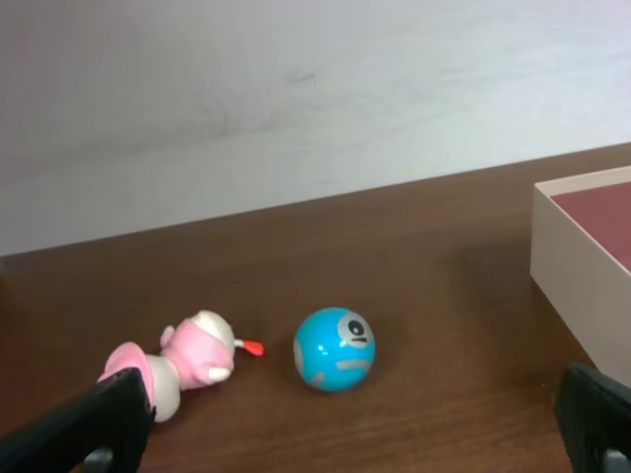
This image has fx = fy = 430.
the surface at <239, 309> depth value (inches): 17.2
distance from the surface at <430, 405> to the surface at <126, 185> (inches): 20.9
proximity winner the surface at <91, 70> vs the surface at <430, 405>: surface at <430, 405>
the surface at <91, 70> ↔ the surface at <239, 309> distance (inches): 14.7
